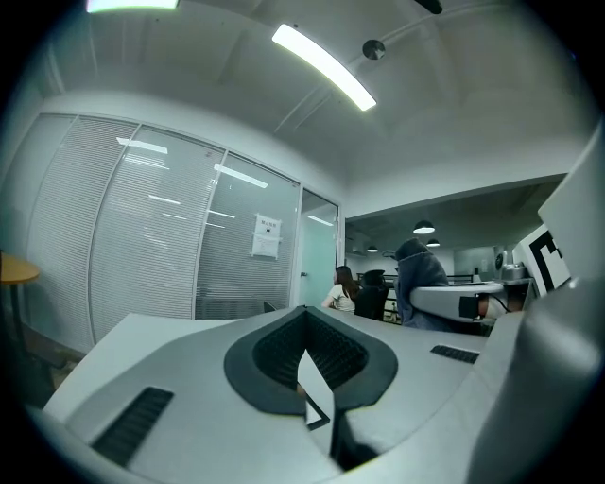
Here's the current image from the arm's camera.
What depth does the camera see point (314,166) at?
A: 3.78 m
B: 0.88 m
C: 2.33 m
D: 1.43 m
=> C: 2.33 m
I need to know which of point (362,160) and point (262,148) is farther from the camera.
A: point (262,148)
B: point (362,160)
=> B: point (362,160)
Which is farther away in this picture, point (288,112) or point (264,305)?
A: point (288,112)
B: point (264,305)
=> A: point (288,112)
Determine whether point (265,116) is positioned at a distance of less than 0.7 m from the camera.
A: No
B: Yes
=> A: No
